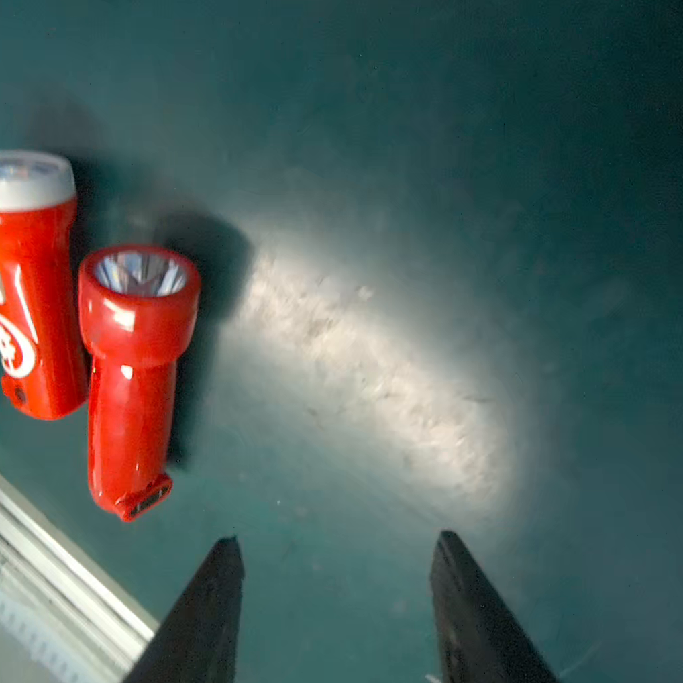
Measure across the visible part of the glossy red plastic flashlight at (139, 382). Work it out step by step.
Physical size ≈ 12.3 cm
Edges: (139, 245), (139, 514)
Size in pixels = 514 - 245 = 269 px
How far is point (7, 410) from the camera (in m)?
0.281
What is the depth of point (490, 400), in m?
0.175
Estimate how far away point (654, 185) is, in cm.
13.8
